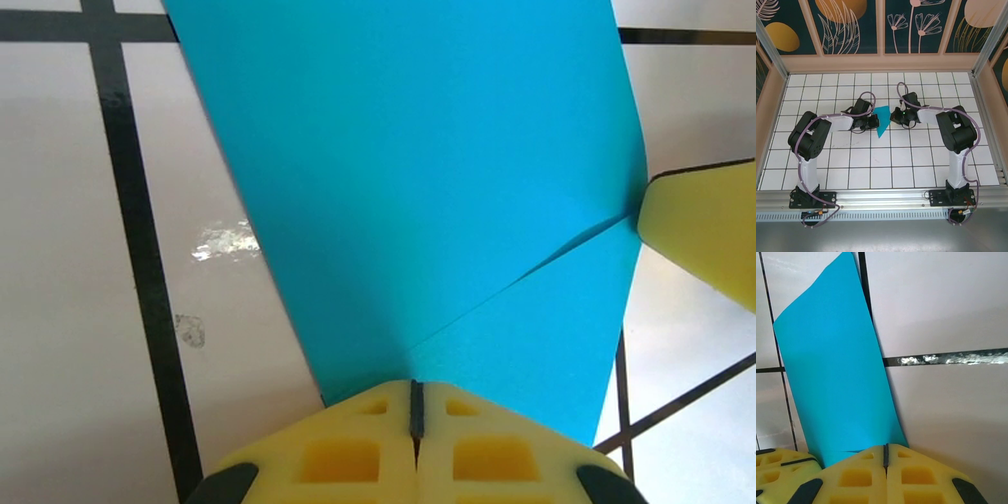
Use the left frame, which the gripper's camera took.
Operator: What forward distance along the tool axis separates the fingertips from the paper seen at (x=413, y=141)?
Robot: The paper seen at (x=413, y=141) is 0.9in ahead.
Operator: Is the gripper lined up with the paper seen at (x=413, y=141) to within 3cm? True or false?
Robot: False.
